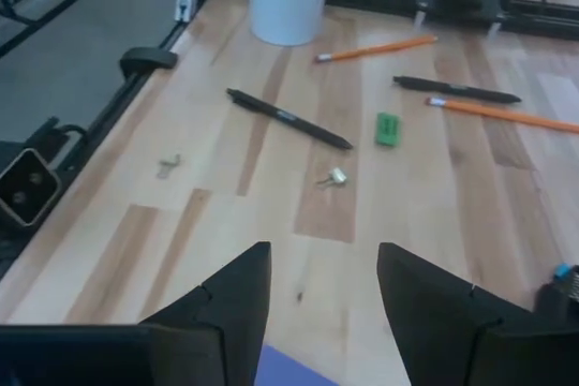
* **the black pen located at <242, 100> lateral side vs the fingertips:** left
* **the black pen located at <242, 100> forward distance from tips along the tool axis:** 27.1cm
